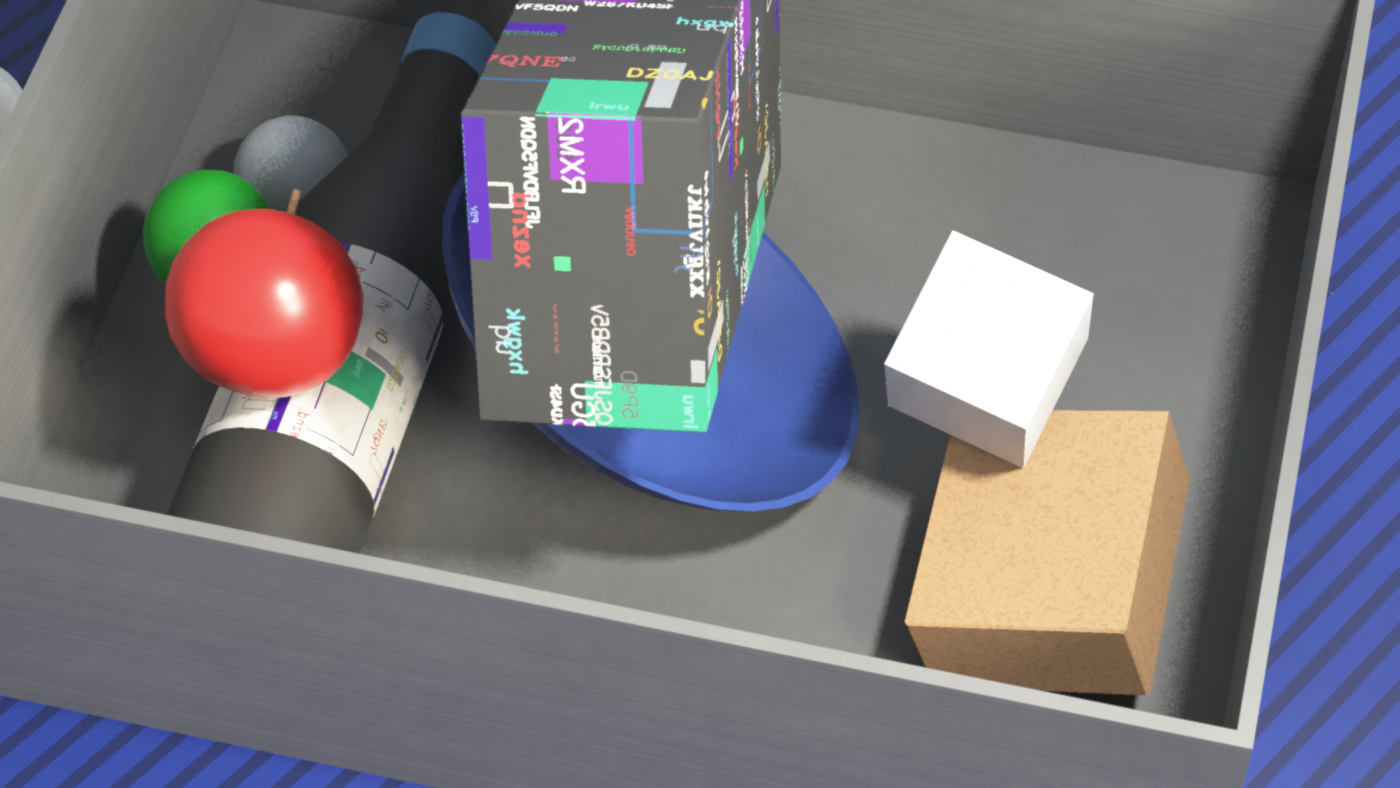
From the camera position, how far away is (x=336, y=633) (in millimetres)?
894

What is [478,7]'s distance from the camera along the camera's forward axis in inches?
44.02

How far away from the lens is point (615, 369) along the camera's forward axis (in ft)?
2.87

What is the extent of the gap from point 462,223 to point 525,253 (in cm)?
13.3

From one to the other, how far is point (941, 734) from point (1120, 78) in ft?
0.98

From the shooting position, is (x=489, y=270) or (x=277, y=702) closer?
(x=489, y=270)

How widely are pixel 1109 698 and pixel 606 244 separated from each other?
23.2 centimetres

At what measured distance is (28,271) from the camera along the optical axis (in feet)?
3.23

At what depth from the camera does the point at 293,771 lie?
0.96 m

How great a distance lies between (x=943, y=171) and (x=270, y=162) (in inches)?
9.16

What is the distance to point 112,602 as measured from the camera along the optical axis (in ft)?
2.99

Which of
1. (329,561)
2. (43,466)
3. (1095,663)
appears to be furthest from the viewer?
(43,466)

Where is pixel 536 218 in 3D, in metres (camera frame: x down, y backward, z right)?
(-0.048, -0.854, -0.045)

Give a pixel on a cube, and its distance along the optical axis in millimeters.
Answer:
(988, 348), 932 millimeters

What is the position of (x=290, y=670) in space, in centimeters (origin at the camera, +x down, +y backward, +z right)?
(8.1, -91.9, -12.0)

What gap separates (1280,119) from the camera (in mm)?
1064

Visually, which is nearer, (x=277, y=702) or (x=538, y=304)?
(x=538, y=304)

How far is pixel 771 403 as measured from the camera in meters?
1.03
